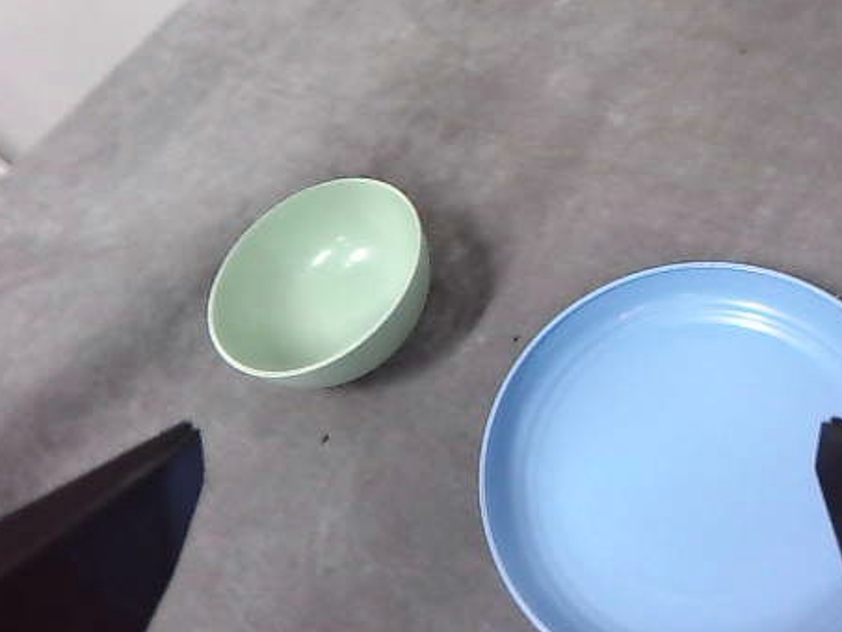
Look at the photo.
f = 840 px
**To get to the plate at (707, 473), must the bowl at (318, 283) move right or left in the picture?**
Right.

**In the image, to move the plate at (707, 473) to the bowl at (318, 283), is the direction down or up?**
Up.

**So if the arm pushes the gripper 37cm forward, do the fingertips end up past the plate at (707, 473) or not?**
Yes.

